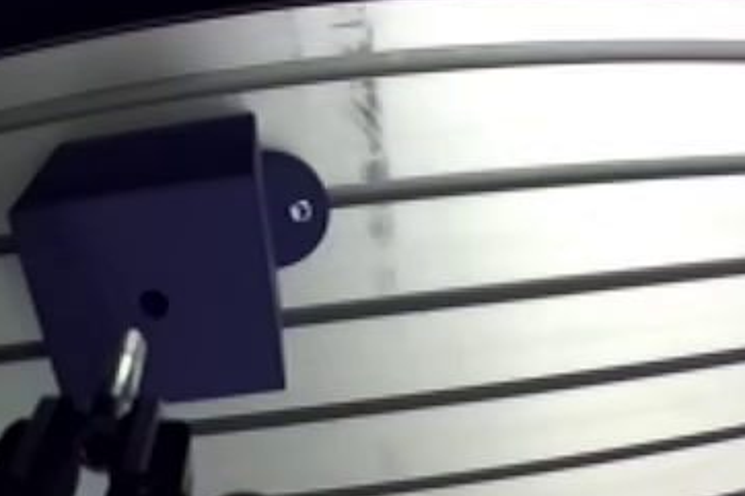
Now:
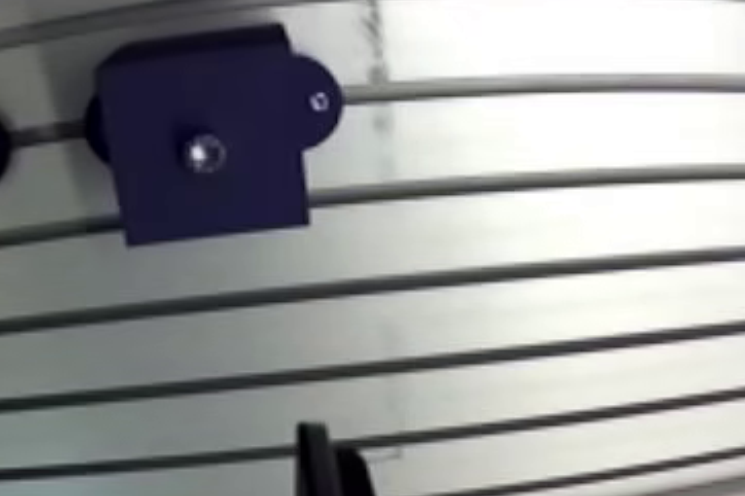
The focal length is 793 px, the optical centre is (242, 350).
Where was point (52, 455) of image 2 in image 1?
out of view
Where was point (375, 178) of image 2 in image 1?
[371, 291]
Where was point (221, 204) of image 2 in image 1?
[179, 367]
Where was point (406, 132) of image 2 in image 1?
[409, 237]
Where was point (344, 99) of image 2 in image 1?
[333, 202]
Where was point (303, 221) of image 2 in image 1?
[278, 382]
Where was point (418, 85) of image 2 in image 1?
[424, 182]
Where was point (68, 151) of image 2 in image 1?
[8, 266]
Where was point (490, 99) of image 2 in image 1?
[512, 195]
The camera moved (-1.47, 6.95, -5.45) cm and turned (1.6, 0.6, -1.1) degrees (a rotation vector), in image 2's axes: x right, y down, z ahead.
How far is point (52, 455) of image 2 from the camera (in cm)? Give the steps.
Match in image 1: out of view, so can't triangulate
Estimated depth ~ 45.9 cm
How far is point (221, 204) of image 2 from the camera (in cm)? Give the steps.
Match in image 1: (179, 367)
Lens distortion: small
Corrected for the turn = (179, 367) rotated by (-1.6, -0.6, 1.1) degrees = (170, 388)
Shift in y = 388 - 204 = 184 px
Pixels from centre = 388 - 350 = 38 px
Depth = (focal length * move down - pixels from centre * move ahead) / shift = (793 * 6.95 - 38 * (-5.45)) / 184 = (5511.35 - (-207.1)) / 184 = 5718.45 / 184 = 31.1 cm
